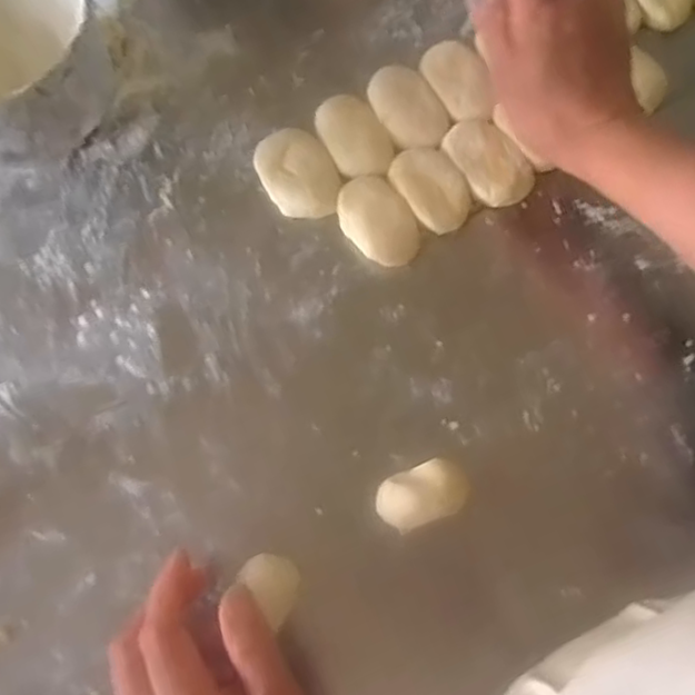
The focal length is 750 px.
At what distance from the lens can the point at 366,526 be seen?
1.529 feet

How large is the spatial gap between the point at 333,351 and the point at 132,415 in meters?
0.132

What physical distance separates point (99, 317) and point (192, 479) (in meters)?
0.124

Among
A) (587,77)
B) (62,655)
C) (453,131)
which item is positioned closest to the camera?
(587,77)

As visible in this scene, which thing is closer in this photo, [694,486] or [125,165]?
[694,486]

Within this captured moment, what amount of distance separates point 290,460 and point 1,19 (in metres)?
0.362

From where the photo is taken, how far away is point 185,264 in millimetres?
512

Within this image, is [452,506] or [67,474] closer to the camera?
[452,506]

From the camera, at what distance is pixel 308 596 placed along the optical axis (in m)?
0.457

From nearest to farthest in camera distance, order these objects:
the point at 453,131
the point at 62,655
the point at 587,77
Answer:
the point at 587,77 < the point at 62,655 < the point at 453,131

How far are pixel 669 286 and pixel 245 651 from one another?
343mm

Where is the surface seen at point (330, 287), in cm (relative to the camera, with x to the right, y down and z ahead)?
(-1.1, -4.1, 50.5)

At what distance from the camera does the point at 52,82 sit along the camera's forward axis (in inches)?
18.40

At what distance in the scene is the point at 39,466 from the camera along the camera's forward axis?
0.483 metres

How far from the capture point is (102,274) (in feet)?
1.678

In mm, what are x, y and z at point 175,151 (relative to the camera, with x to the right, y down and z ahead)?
(-122, -140, 532)

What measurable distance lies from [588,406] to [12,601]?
0.367 metres

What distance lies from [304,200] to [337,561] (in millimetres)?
234

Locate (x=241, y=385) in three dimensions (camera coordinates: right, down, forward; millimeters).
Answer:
(-68, 24, 494)

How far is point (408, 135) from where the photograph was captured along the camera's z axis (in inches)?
20.22

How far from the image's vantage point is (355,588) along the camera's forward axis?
1.511 ft

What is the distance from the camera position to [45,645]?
1.506 ft
